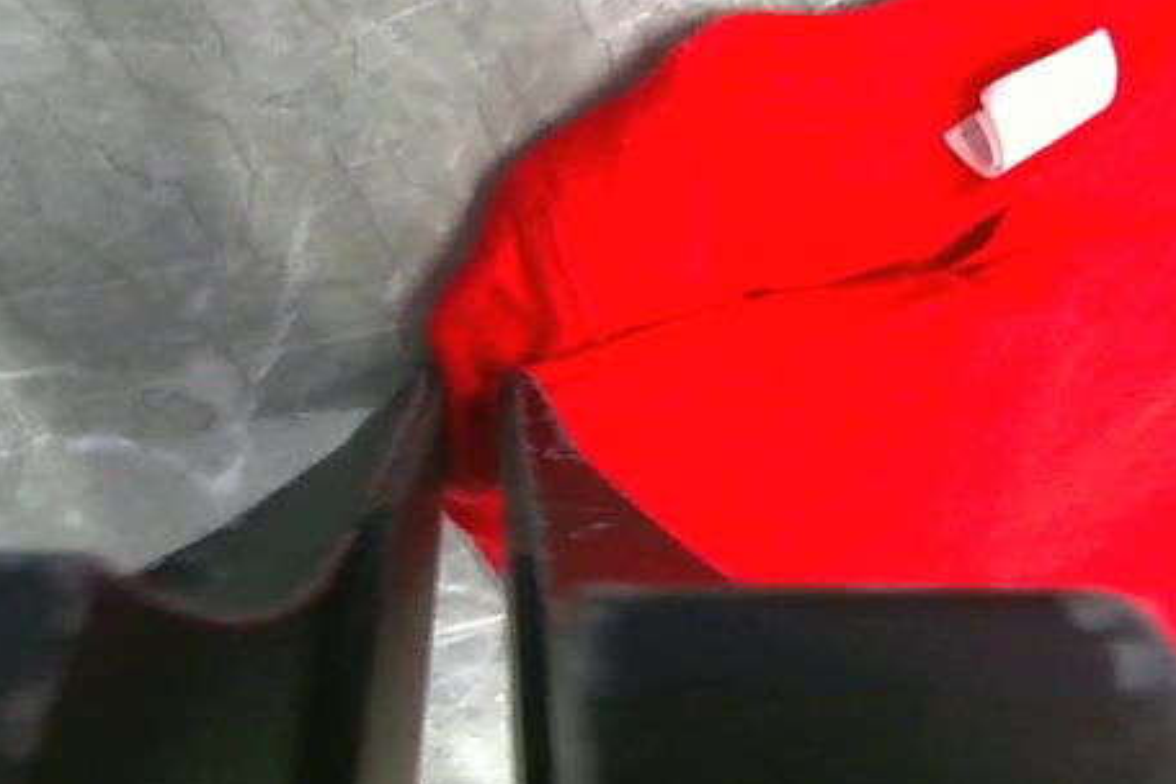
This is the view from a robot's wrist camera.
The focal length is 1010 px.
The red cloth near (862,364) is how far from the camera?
18.4 centimeters
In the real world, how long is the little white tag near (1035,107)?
3.2 centimeters
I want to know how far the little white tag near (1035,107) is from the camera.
16.6 centimeters
